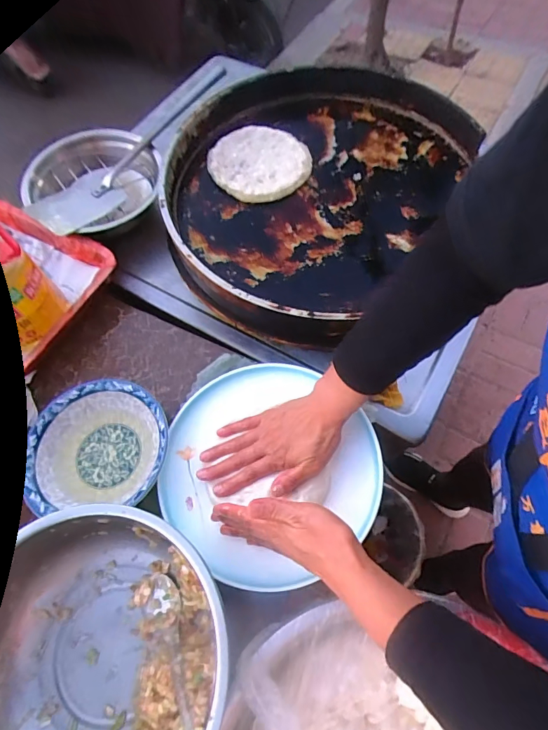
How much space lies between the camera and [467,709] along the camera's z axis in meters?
0.257

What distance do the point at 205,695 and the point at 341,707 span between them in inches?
5.64

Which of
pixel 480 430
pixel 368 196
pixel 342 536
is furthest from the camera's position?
pixel 480 430

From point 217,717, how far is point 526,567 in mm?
321

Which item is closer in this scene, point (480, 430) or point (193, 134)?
point (193, 134)

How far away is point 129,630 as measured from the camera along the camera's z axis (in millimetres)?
444

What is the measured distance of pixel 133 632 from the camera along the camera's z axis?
442mm

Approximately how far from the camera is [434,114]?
2.580 feet

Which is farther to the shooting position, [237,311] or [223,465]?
[237,311]

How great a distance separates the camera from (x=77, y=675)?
0.431 metres

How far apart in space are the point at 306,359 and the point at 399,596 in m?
0.362

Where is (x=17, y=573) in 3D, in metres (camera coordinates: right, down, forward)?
(-0.271, 0.220, 0.436)

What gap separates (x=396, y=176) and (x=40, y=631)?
83.8 cm

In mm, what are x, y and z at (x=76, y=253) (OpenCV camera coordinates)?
(-317, -178, 663)

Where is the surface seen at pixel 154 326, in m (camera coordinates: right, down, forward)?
(-0.180, -0.059, 0.622)

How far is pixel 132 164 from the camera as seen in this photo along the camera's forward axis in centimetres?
76.1

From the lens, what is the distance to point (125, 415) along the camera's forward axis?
53.9 centimetres

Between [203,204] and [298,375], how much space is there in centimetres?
36.7

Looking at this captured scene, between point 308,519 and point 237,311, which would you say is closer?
point 308,519

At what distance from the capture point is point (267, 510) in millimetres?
376

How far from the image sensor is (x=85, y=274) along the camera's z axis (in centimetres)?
68.7

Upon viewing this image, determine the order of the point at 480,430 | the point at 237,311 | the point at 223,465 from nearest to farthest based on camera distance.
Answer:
1. the point at 223,465
2. the point at 237,311
3. the point at 480,430

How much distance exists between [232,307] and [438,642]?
45.5 centimetres
